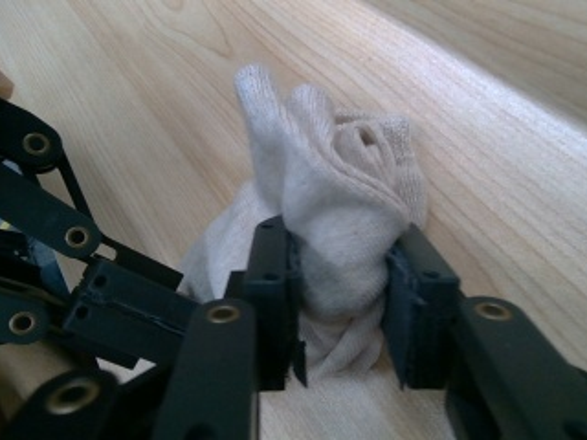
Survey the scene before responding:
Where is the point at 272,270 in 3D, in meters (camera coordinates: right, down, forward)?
(-0.004, 0.009, 0.070)

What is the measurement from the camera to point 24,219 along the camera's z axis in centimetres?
8.8

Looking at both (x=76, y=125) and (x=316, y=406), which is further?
(x=76, y=125)

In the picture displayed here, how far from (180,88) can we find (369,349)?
0.136 m

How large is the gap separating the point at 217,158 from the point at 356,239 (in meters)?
0.089

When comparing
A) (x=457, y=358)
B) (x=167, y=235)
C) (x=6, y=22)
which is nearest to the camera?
(x=457, y=358)

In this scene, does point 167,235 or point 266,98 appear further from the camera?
point 167,235

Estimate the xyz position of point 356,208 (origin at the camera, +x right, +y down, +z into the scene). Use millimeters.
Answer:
(13, -2, 80)

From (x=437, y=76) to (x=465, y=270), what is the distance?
0.058 m

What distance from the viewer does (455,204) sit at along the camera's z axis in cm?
10.7

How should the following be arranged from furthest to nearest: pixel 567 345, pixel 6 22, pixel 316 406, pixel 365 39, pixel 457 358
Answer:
1. pixel 6 22
2. pixel 365 39
3. pixel 316 406
4. pixel 567 345
5. pixel 457 358

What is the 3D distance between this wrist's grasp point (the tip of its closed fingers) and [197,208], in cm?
6.3

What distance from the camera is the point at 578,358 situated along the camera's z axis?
0.285 ft

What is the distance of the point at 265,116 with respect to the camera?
0.085m

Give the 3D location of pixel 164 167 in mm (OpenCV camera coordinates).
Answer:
(-54, -22, 167)

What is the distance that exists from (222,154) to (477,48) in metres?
0.092

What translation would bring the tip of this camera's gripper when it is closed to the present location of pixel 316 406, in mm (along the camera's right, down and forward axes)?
(-4, 46, 0)

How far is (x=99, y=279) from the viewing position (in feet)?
0.312

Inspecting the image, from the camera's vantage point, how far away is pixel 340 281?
0.260ft

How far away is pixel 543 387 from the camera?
0.157ft

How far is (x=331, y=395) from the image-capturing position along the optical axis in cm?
11.1

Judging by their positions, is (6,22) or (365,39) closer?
(365,39)

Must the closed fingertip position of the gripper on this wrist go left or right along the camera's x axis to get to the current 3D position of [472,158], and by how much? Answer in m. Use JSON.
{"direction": "right", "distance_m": 0.039}

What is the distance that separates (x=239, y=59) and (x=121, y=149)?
0.228 feet

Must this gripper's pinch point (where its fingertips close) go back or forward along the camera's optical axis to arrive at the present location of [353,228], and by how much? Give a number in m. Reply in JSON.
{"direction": "back", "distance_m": 0.033}

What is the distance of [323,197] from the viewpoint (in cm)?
8.0

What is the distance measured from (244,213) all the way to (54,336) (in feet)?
0.173
